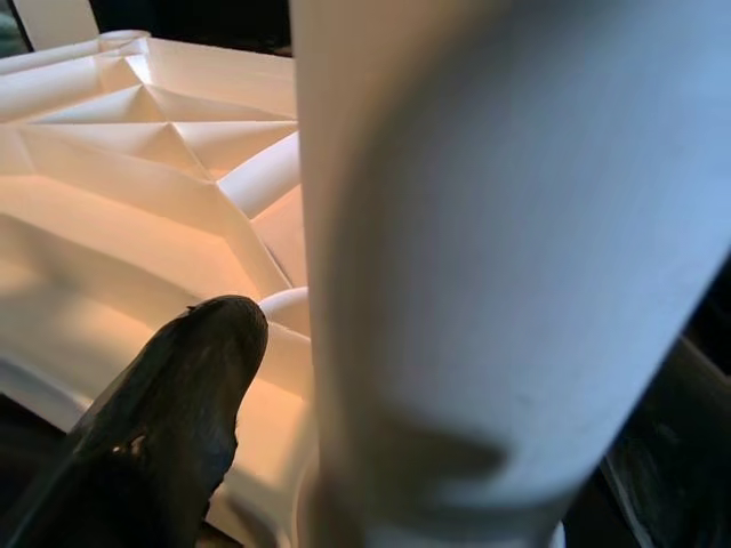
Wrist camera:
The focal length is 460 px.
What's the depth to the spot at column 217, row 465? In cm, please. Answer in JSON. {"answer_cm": 7.5}
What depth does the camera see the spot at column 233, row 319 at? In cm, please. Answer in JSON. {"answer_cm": 8.3}
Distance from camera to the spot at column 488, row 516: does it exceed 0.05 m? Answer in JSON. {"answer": true}
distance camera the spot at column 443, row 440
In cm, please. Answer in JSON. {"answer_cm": 5.9}
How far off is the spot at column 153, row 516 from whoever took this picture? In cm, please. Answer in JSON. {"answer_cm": 6.1}
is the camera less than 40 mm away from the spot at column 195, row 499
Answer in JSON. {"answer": false}
